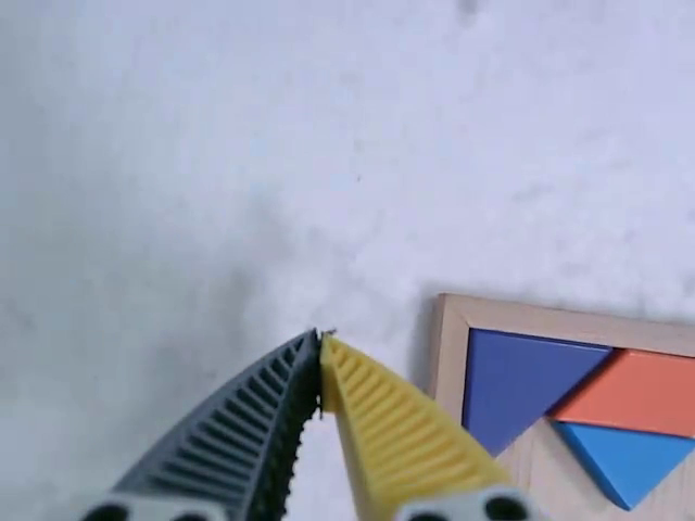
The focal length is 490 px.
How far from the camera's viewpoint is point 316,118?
151 millimetres

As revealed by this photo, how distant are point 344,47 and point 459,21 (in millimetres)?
38

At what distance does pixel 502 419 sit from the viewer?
0.479 ft

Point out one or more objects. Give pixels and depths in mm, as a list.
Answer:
- wooden tray [451,327]: 148 mm
- light blue triangle [624,461]: 148 mm
- dark blue triangle [521,380]: 147 mm

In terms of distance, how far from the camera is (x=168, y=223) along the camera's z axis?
0.473 ft

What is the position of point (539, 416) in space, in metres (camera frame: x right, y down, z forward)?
(0.060, 0.048, 0.148)

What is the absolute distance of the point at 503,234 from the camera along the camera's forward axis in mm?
155

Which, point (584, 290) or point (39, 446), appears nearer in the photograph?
point (39, 446)

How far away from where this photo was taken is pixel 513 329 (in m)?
0.150

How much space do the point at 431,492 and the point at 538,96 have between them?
13.0 cm

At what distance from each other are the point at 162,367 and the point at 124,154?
6.2 centimetres

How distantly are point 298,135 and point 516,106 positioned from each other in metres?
0.070

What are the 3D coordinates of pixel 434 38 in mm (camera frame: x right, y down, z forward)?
(31, -68, 156)

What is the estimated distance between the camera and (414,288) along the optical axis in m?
0.151

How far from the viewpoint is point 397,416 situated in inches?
3.73

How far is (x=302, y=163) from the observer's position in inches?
5.88
